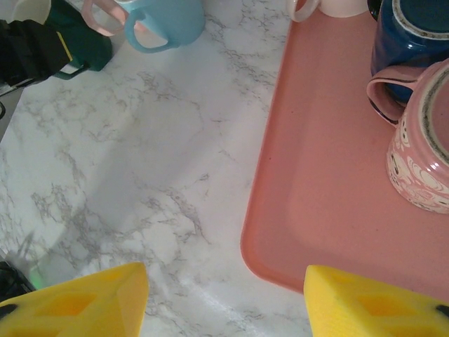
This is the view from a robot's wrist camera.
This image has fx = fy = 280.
[request] After a 90-degree counterclockwise rotation of the image, is the pink mug at (418, 149) positioned below or above the light blue mug at (177, 20)?
[reply] above
[request] In a mirror-image copy of the picture, is the light blue mug at (177, 20) farther right than the pink mug at (418, 149)?
[reply] yes
[request] From which side should air be blown at the dark blue mug at (412, 33) to move it away from the photo's middle, left or right?
[reply] left
[request] Within the frame, could more equal-width items be lined up side by side to the right of the salmon-pink tray at (326, 206) than to its left?
[reply] no
[request] When laying out callouts, which side of the dark blue mug at (412, 33), right or left, is nearer the gripper?
[reply] left
[request] Nudging the salmon-pink tray at (326, 206) so it sits nearer the image's vertical centre line means moving it which way, right or left?
[reply] left
